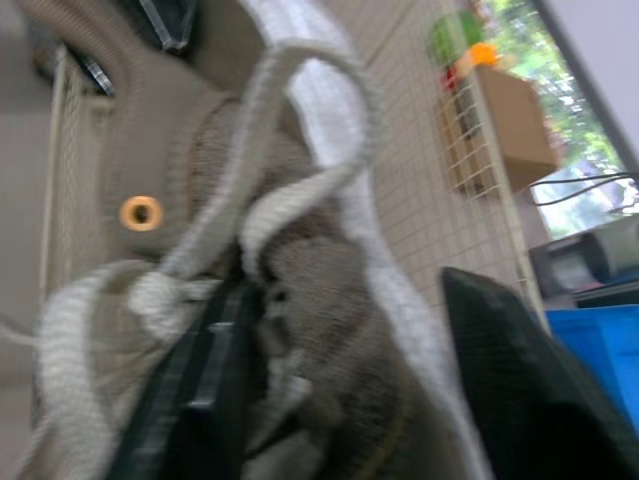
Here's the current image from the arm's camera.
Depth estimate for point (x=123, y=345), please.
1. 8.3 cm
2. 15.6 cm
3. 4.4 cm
1
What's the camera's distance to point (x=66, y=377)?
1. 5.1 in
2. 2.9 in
2
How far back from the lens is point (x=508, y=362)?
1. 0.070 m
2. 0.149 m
1
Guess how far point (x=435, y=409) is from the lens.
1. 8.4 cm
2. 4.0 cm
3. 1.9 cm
1
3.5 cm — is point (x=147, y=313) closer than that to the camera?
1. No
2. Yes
1
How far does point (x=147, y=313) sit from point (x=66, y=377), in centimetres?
1.8 cm
